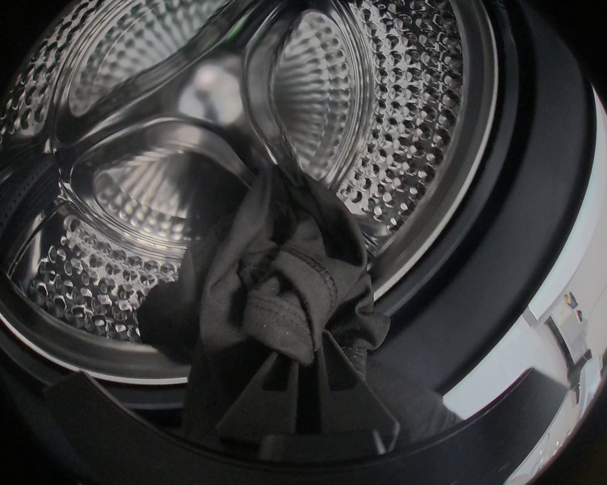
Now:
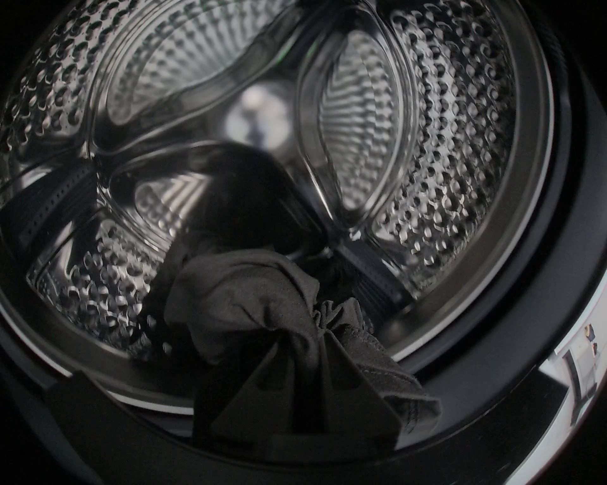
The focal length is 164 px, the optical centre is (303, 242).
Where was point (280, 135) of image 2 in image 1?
[234, 112]
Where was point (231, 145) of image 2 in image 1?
[185, 122]
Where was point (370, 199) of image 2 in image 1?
[331, 172]
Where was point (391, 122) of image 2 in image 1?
[347, 95]
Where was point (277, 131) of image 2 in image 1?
[231, 108]
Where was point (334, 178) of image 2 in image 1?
[291, 152]
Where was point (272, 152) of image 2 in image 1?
[227, 129]
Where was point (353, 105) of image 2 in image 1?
[307, 80]
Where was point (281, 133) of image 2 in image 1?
[235, 109]
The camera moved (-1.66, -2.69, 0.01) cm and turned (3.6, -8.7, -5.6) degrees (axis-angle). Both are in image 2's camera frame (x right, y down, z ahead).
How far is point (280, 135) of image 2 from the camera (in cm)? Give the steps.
Match in image 1: (234, 112)
Lens distortion: too large to triangulate
Depth by eye ≈ 18.1 cm
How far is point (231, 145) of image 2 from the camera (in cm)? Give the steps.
Match in image 1: (185, 122)
Lens distortion: too large to triangulate
Depth by eye ≈ 17.0 cm
